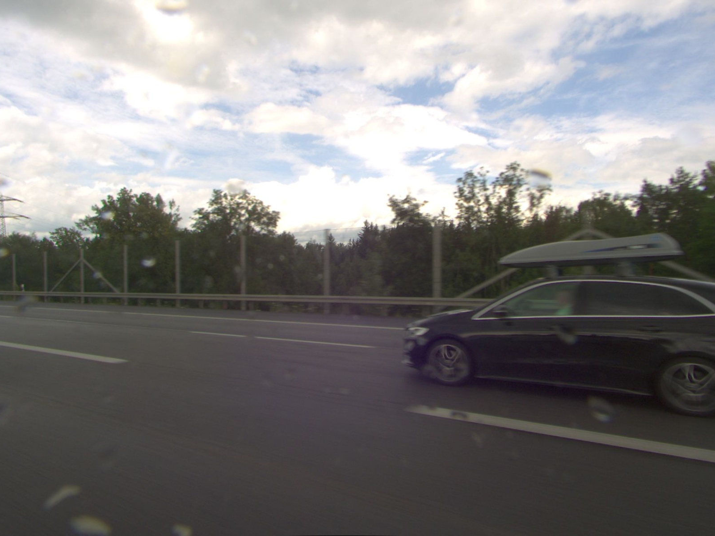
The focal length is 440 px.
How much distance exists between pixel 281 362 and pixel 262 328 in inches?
240

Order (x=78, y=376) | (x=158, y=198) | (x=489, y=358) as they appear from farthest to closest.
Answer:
(x=158, y=198) → (x=78, y=376) → (x=489, y=358)

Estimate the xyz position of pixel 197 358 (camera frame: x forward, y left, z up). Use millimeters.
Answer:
(8285, 3073, -1674)

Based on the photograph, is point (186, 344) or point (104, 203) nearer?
point (186, 344)

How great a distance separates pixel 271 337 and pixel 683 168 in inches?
2346

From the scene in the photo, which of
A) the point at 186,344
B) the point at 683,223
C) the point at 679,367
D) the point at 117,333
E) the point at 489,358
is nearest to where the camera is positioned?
the point at 679,367

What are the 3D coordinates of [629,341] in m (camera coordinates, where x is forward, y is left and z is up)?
(5.14, -3.12, -0.81)

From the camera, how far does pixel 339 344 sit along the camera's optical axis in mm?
10299

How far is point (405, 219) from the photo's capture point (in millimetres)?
45827

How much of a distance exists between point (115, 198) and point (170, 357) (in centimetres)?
7112

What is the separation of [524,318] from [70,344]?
1001cm

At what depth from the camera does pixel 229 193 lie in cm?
5872

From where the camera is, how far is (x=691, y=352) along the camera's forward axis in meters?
4.86

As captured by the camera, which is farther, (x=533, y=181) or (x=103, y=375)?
(x=533, y=181)

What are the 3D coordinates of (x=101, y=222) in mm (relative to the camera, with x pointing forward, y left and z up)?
(68384, 40744, 6934)

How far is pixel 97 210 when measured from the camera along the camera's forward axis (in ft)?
253

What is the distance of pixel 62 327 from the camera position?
13977mm

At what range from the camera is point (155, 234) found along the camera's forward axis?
68102mm

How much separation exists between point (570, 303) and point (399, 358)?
3.54 meters

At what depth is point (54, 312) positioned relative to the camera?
21.2 m

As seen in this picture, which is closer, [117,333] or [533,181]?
[117,333]

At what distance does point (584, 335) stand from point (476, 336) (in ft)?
4.28

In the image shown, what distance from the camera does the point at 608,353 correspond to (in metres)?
5.20
